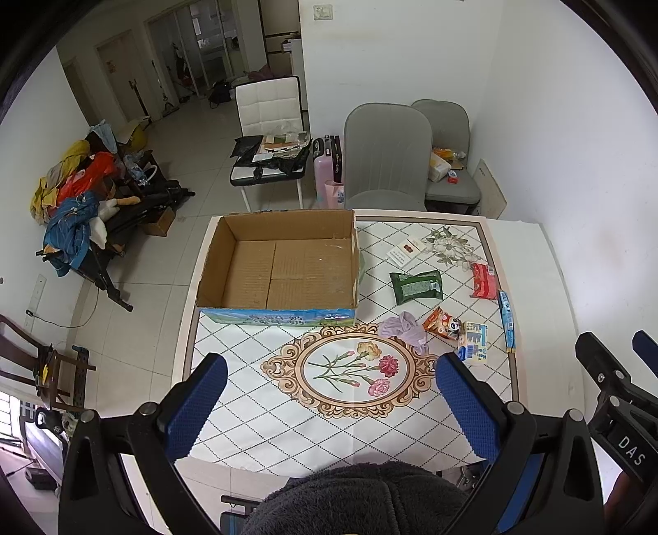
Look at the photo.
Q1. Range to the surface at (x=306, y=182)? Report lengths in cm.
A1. Around 179.6 centimetres

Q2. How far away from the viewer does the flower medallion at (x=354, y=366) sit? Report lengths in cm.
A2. Around 51.2 centimetres

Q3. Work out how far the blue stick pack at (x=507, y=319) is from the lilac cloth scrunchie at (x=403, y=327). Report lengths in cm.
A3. Around 29.7 centimetres

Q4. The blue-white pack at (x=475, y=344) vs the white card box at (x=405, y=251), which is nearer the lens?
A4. The blue-white pack

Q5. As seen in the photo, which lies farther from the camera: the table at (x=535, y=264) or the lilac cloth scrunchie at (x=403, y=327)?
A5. The table

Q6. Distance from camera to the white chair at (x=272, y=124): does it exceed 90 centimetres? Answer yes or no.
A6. Yes

